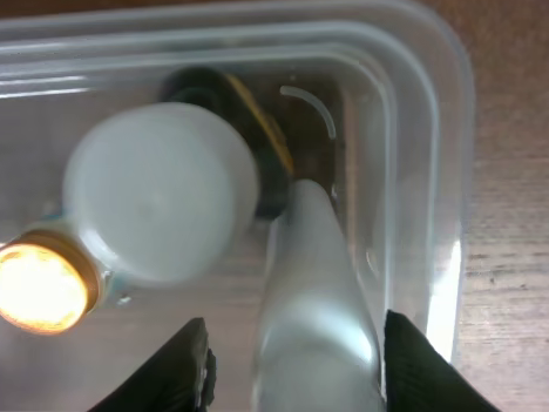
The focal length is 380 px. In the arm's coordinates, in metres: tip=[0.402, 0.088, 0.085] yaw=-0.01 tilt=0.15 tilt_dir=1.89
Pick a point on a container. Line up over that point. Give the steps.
Container: pixel (19, 81)
Spot straight below the gripper: (279, 339)
Offset right in the picture ≈ -0.126 m
Offset up in the picture ≈ 0.064 m
Picture right, in the arm's axes = (cos(yaw), sin(yaw)) = (cos(-0.01), sin(-0.01)) = (1.000, -0.010)
Picture up, in the arm's axes = (-sin(yaw), cos(yaw)) = (0.010, 1.000)
Move = offset right · picture right + offset up · picture up = -0.126 · (1.000, -0.010) + 0.064 · (0.010, 1.000) = (-0.125, 0.065) m
New position = tip + move = (0.402, 0.088) + (-0.125, 0.065) = (0.277, 0.153) m
Distance to move = √((-0.125)² + 0.065²) = 0.141 m
Lined up before the move (within 0.02 m)? 0.141 ≥ 0.02, so no
